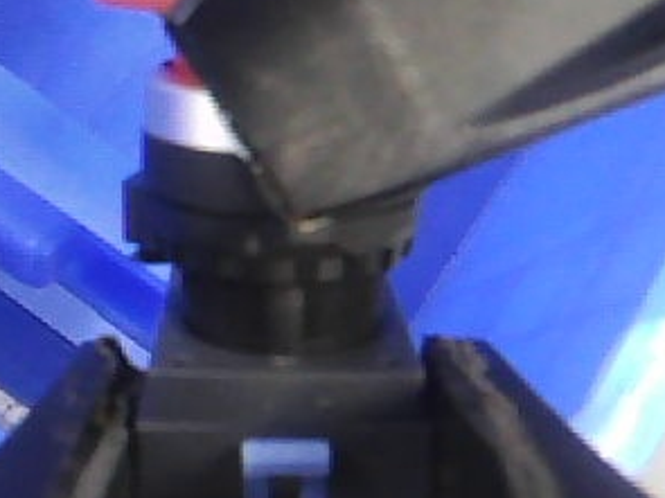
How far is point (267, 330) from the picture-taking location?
10.5 centimetres

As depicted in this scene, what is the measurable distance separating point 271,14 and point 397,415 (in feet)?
0.130

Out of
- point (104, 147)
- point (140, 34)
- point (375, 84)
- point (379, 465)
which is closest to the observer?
point (375, 84)

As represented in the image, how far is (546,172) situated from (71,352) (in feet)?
0.535

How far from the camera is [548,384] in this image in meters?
0.235

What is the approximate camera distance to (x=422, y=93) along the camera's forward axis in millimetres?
86

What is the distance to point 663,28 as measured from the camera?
0.086 metres

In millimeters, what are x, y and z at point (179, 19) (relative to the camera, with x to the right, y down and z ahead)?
(-13, -20, 94)

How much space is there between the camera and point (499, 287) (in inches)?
12.73

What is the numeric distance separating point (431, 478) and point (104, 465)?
3.2 centimetres

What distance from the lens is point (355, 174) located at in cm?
9.2

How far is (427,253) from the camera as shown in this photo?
39.4cm

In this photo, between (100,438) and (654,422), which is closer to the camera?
(100,438)

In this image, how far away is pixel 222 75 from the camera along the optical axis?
9.2 cm

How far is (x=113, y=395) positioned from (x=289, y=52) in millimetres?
37

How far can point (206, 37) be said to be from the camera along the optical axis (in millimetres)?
92

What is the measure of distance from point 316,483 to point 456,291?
26.1cm

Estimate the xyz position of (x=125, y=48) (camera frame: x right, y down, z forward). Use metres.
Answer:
(-0.071, -0.069, 0.373)

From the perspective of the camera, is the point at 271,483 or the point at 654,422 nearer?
the point at 271,483

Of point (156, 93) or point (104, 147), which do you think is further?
point (104, 147)

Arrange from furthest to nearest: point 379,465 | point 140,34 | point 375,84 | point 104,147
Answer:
point 140,34, point 104,147, point 379,465, point 375,84

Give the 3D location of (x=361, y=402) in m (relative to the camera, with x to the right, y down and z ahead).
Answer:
(0.003, 0.014, 0.104)
